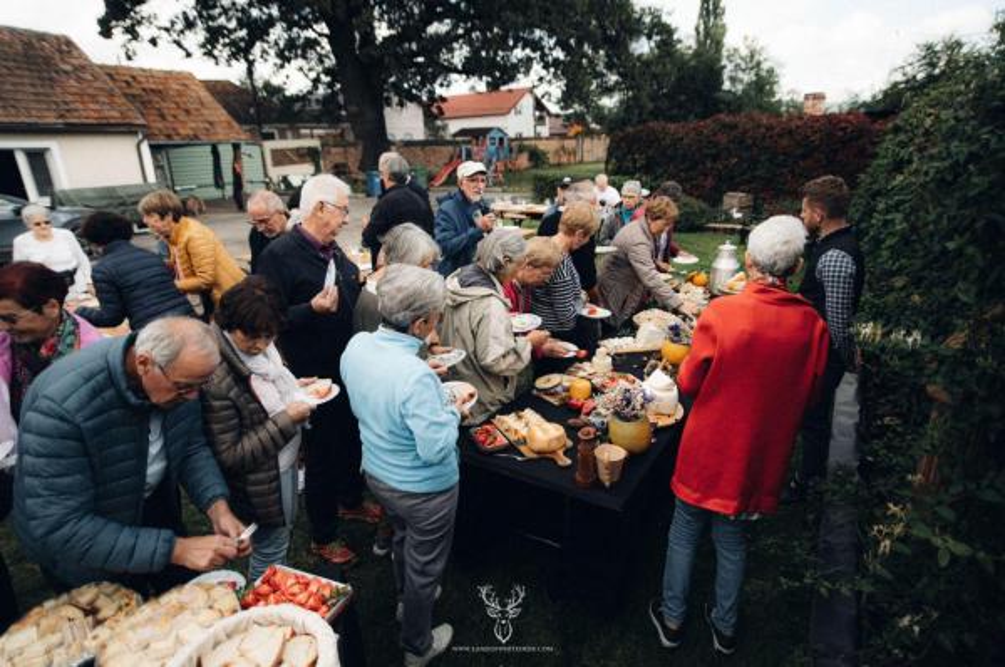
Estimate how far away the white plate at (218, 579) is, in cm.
204.1
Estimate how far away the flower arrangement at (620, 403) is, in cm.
288.3
